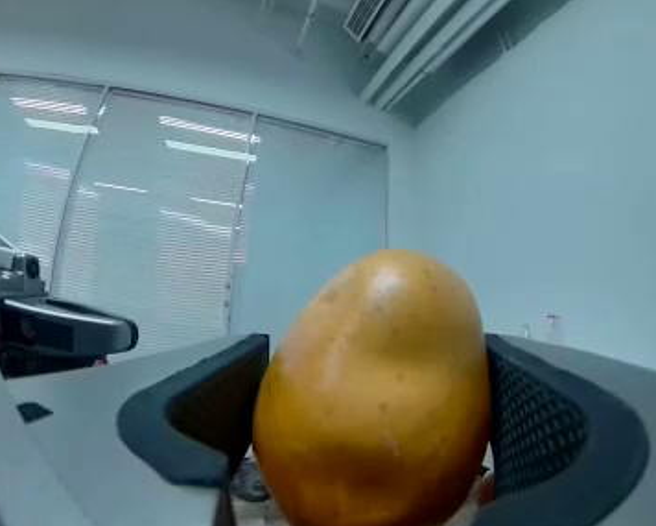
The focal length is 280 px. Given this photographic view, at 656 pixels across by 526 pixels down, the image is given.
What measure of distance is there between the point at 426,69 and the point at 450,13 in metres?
0.470

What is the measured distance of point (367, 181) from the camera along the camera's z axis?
216.0 cm

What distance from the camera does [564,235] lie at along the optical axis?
3.421 ft

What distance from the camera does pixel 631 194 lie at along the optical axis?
0.720 metres

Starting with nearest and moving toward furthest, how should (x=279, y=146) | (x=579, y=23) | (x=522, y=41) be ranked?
(x=579, y=23) → (x=522, y=41) → (x=279, y=146)

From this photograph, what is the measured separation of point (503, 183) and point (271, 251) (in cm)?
155.0

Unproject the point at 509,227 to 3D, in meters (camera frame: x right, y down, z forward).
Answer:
(1.022, -0.165, 1.365)

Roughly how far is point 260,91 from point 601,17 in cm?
232.1

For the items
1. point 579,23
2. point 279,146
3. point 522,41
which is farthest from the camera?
point 279,146

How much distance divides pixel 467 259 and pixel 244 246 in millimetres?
1466

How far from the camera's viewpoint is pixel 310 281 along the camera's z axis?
1973 millimetres

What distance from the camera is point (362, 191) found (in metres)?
2.138

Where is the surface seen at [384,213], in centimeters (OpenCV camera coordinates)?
(44.9, -39.5, 218.5)

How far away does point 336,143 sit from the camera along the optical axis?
82.50 inches

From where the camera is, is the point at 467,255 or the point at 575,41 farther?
the point at 467,255

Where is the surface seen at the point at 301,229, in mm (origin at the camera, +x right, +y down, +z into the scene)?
(-191, -229, 1974)

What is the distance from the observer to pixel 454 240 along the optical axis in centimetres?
180.6

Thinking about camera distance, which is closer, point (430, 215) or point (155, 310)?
point (155, 310)

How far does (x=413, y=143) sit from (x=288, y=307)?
5.847ft

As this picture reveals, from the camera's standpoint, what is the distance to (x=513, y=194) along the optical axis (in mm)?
1327

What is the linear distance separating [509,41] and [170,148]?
7.995 feet

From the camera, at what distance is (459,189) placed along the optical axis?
1759mm
